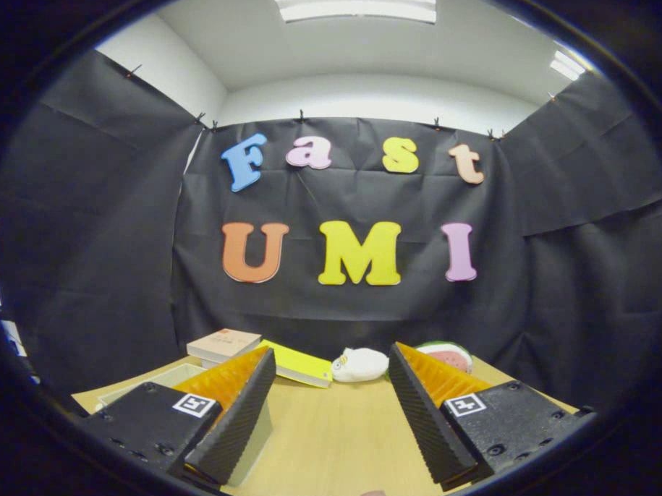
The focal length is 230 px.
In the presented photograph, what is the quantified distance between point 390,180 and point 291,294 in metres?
0.77

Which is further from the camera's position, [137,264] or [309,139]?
[309,139]

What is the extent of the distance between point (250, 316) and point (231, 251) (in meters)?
0.36

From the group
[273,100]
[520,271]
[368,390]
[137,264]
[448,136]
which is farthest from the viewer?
[273,100]

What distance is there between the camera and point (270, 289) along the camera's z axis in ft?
3.27

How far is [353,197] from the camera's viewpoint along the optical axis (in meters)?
1.06

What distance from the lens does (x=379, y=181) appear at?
1076mm

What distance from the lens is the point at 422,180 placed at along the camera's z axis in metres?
1.08

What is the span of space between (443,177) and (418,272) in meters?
0.59

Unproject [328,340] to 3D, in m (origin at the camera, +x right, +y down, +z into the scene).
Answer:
(-0.010, 0.453, 0.930)

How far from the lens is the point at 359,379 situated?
2.006 ft

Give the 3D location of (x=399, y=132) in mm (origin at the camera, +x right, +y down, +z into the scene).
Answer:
(387, -763, 1145)

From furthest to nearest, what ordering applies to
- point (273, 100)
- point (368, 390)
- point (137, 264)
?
point (273, 100) → point (137, 264) → point (368, 390)

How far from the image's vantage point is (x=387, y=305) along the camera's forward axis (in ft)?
3.14

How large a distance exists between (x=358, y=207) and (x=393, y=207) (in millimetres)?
169

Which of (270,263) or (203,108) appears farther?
(203,108)

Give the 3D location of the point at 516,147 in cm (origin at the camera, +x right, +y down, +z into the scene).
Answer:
(111.5, -71.1, 92.6)

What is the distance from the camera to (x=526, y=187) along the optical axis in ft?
2.98

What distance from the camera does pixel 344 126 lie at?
1162mm

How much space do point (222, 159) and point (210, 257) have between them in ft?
2.19

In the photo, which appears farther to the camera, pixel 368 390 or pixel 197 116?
pixel 197 116

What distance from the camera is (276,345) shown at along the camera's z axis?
709 mm

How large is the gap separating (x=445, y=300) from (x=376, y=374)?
1.760ft
